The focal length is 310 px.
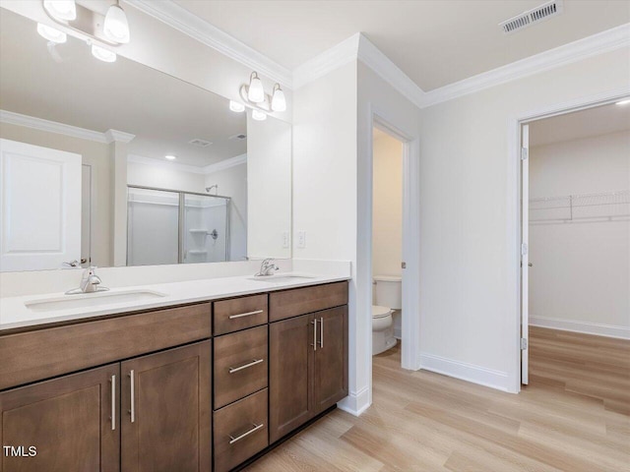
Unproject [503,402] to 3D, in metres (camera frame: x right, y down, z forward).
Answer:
(1.32, 1.17, 2.20)

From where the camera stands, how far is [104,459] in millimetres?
1056

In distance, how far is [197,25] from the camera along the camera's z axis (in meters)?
1.86

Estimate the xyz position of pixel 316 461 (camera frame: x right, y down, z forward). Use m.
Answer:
(0.01, 1.14, 1.59)

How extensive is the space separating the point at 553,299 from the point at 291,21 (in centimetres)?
446

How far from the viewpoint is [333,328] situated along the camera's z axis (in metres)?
1.99

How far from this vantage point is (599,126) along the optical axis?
3.51 metres

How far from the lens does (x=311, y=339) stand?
1.84 m

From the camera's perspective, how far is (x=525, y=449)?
5.53 ft

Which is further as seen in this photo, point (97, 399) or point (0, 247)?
point (0, 247)

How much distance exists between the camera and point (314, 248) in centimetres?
233

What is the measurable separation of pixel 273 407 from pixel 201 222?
1.17 metres

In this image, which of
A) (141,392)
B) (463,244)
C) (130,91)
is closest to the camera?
(141,392)

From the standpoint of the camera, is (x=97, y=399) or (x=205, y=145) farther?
(x=205, y=145)

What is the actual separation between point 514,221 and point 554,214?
241cm

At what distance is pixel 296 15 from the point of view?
6.03 ft

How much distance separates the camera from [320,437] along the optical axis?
1793mm

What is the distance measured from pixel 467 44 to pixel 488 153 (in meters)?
0.83

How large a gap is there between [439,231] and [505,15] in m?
1.55

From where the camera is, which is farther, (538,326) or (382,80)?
(538,326)

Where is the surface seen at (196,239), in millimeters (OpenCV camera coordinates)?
(-746, 22, 1978)

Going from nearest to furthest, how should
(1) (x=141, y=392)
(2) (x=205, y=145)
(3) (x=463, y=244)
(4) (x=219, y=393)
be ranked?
(1) (x=141, y=392) → (4) (x=219, y=393) → (2) (x=205, y=145) → (3) (x=463, y=244)

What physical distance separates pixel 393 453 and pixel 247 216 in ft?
5.56
